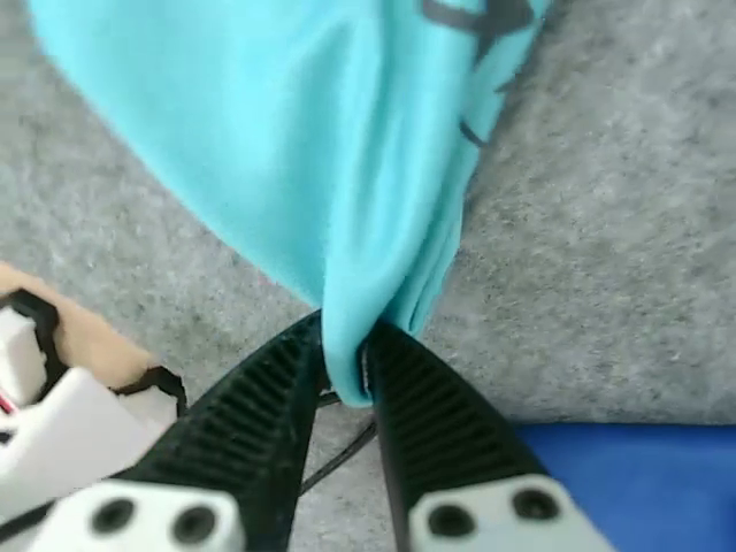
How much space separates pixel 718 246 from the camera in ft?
0.491

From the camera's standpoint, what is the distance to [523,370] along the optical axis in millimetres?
177

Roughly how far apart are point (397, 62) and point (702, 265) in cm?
10.8

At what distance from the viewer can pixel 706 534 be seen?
18.6cm

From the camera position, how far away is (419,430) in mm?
95

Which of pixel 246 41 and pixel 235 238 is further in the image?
pixel 235 238

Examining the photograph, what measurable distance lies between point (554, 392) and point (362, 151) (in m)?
0.113

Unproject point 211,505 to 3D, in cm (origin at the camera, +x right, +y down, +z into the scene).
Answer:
(-2.2, 3.4, 7.5)

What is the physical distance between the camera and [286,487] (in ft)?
0.315

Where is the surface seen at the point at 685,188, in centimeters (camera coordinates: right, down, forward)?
(8.8, -2.2, 14.2)

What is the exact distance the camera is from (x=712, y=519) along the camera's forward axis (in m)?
0.182

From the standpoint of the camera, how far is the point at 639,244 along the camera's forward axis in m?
0.151

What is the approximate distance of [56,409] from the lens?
0.143 metres

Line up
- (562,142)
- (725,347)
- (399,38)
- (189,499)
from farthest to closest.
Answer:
(725,347), (562,142), (399,38), (189,499)

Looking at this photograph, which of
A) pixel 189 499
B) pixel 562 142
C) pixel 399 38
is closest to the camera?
pixel 189 499

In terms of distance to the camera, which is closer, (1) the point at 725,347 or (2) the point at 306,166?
(2) the point at 306,166

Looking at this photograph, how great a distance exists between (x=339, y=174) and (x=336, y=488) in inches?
5.61

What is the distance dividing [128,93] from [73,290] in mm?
77

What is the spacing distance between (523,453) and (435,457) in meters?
0.015

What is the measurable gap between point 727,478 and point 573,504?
0.139 meters

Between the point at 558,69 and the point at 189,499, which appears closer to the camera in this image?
the point at 189,499

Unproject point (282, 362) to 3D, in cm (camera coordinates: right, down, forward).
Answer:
(-1.7, 2.1, 11.4)

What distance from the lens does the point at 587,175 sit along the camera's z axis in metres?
0.142
